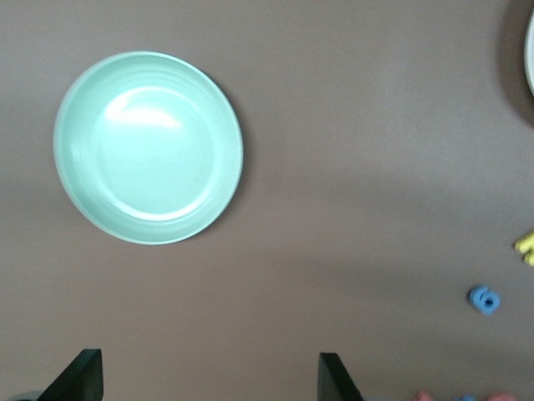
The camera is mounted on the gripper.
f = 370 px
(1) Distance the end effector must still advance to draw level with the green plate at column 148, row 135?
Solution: 0.253 m
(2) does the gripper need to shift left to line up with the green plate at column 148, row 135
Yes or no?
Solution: yes
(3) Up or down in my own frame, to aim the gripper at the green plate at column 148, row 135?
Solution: up
